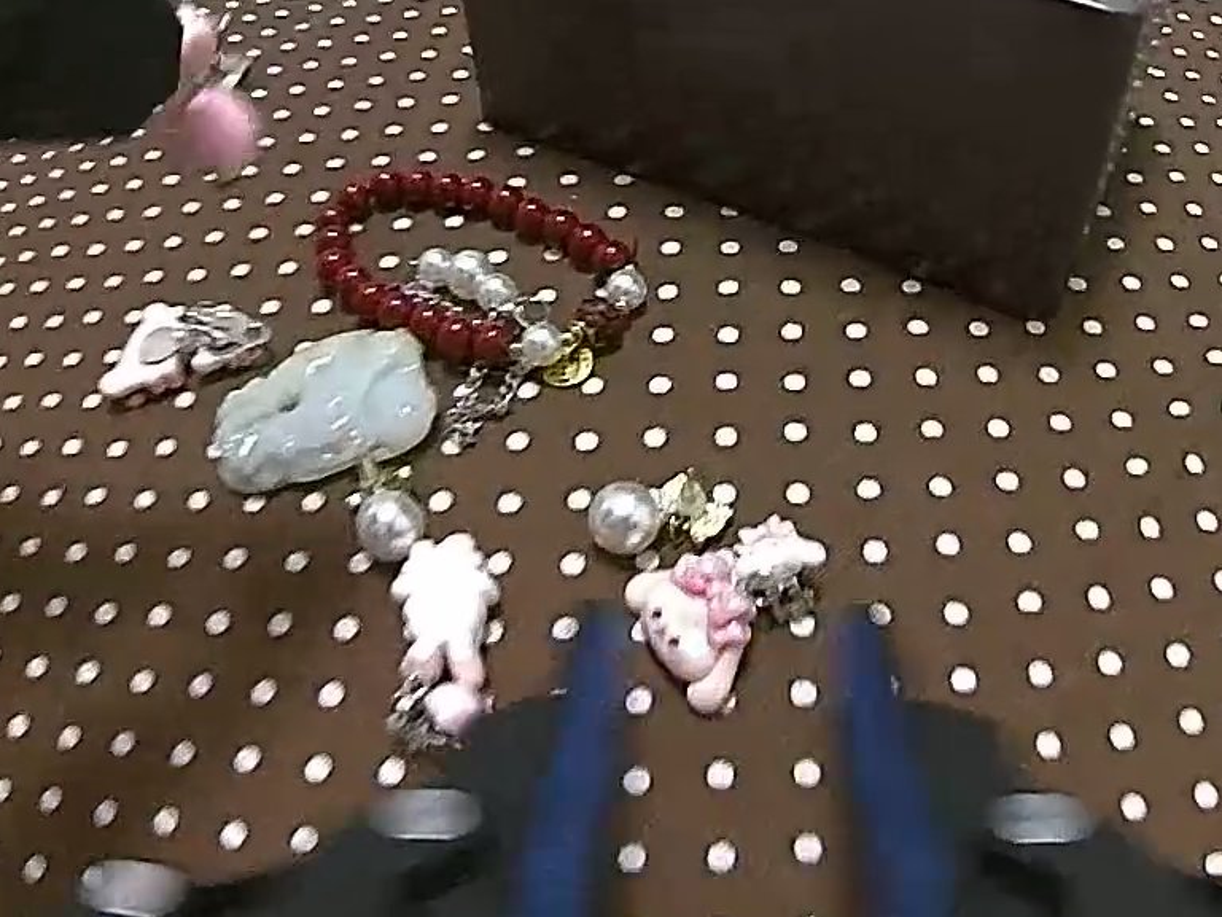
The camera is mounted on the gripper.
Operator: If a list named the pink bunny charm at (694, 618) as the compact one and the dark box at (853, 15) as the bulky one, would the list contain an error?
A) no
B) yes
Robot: A
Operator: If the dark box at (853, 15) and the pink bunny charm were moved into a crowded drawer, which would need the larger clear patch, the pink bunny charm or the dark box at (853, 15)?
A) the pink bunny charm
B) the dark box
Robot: B
